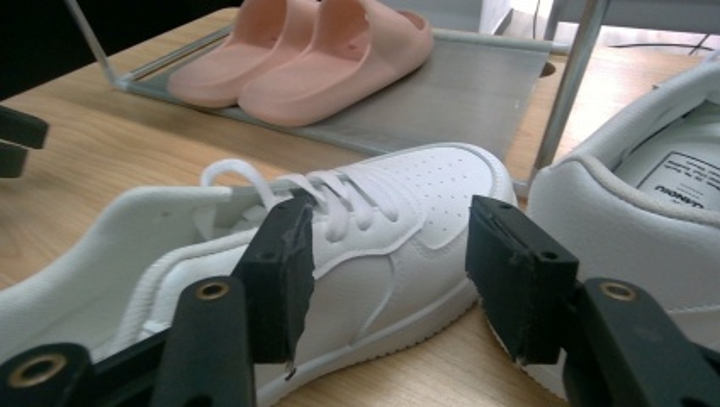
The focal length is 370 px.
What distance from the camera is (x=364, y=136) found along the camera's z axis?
319 mm

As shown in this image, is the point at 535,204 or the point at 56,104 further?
the point at 56,104

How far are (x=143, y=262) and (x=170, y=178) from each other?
6.97 inches

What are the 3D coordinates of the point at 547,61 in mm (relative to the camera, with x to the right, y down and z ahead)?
(206, -155, 398)

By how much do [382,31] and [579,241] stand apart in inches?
11.50

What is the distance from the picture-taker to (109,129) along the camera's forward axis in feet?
1.222

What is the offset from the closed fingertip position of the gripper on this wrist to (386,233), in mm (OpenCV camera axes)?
(3, 4, 39)

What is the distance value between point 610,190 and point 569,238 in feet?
0.068

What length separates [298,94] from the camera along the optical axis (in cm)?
31.8

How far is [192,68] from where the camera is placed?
37.4cm

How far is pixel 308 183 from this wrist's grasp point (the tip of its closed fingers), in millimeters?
61

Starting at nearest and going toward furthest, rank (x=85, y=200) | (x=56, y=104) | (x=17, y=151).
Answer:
(x=17, y=151), (x=85, y=200), (x=56, y=104)

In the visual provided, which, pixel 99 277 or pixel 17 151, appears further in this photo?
pixel 17 151

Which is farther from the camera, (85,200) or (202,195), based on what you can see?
(85,200)

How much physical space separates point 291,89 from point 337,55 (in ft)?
0.308

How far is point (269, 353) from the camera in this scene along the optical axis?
77 millimetres

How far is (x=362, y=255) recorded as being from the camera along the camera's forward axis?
0.144 m

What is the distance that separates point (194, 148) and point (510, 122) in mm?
282

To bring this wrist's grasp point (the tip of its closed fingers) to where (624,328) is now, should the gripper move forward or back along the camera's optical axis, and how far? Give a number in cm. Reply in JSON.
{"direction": "back", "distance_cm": 5.3}

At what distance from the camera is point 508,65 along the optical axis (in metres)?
0.395

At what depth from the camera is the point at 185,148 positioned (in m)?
0.337

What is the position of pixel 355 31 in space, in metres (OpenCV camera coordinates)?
(-0.002, -0.191, 0.406)

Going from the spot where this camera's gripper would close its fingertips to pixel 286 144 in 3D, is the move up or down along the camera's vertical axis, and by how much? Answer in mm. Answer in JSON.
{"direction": "up", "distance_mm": 60}

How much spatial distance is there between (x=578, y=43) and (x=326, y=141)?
7.71 inches

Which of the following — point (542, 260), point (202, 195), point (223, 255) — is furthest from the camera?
point (202, 195)

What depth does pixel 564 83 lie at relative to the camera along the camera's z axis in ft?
0.646

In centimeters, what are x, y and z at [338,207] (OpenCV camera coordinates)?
(-0.8, 0.2, 15.2)
